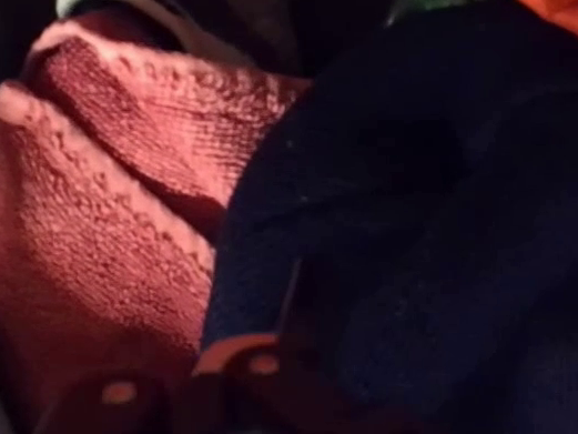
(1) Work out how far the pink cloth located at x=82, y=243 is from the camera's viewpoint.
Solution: 0.230 metres
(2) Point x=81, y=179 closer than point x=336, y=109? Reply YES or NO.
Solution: NO
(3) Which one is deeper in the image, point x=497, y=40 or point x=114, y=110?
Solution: point x=114, y=110
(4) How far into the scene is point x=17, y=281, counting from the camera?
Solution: 0.236 metres
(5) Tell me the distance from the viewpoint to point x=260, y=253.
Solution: 0.186 metres
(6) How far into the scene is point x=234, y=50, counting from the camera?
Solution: 0.233 metres
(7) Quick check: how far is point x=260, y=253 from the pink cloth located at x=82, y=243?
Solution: 0.066 metres
